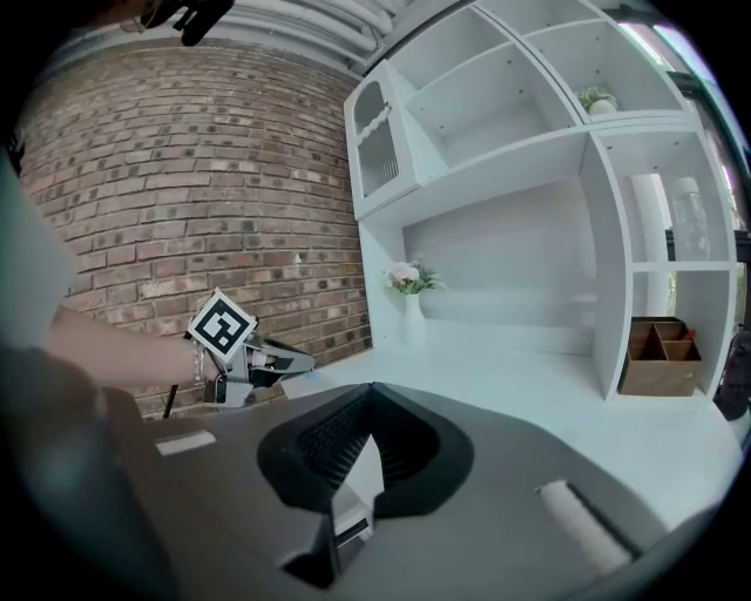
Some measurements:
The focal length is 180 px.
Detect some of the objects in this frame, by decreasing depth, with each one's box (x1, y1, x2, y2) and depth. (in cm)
1. white flower vase: [404, 293, 426, 347]; 65.2 cm
2. small potted plant: [386, 261, 446, 346]; 59.1 cm

